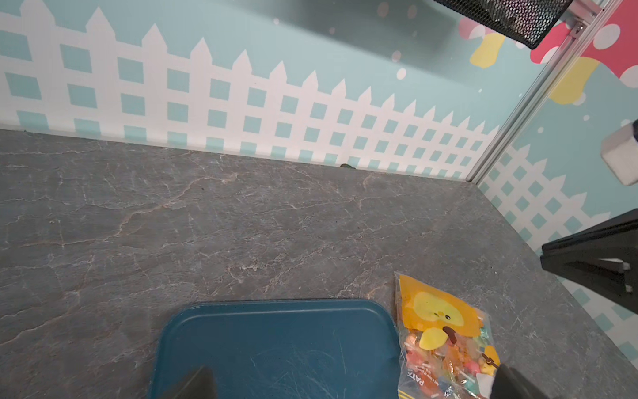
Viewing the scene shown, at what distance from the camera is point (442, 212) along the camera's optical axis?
25.57 inches

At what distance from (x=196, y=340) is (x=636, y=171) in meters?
0.381

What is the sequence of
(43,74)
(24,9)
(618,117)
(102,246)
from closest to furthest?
(102,246)
(24,9)
(43,74)
(618,117)

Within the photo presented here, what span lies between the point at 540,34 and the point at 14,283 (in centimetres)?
69.6

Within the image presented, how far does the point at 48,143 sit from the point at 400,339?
1.729ft

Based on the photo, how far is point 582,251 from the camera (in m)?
0.229

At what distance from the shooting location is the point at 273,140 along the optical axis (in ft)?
2.005

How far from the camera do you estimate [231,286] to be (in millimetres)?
365

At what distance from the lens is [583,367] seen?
440 millimetres

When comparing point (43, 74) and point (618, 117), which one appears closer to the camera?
point (43, 74)

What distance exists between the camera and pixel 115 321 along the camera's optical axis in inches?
11.93

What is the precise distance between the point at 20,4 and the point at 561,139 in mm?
977

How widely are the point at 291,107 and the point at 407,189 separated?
1.012 feet

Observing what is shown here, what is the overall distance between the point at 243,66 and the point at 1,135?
0.318 meters

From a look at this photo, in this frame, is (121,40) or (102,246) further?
(121,40)

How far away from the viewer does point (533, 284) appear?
22.21 inches

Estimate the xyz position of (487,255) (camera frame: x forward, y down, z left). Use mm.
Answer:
(588, 111, -360)

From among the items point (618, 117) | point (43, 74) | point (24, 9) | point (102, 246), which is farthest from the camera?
point (618, 117)

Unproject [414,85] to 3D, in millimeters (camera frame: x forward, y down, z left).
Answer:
(622, -225, -205)

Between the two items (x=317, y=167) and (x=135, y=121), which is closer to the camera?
(x=135, y=121)

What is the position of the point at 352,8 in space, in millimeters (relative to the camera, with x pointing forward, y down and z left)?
(500, -292, -59)

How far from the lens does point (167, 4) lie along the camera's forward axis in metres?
0.437

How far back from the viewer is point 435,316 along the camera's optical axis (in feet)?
1.280
